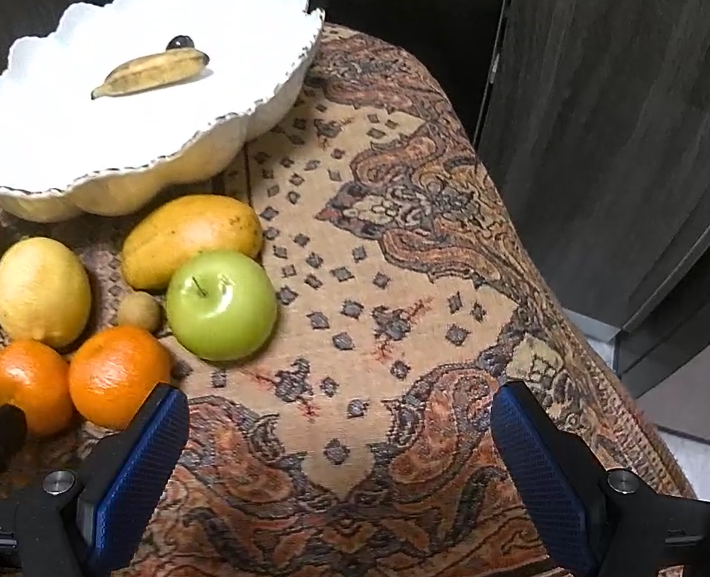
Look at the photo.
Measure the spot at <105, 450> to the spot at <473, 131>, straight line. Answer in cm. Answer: 50.3
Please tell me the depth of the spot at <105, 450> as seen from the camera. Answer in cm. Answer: 8.1
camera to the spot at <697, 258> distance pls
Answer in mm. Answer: 486
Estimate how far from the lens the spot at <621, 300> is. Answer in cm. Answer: 62.4
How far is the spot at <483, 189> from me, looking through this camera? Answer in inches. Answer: 11.1
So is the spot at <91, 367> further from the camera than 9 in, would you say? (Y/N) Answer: N
